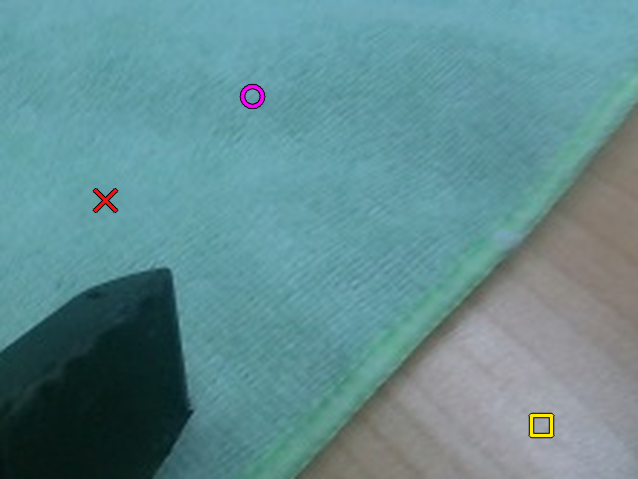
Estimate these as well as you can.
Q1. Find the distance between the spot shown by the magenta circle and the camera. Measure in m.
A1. Around 0.146 m.

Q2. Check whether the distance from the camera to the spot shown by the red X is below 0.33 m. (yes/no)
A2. yes

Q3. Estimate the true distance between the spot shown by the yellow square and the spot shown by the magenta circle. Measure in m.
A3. About 0.093 m, straight-line.

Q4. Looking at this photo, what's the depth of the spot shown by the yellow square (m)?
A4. Its depth is about 0.103 m.

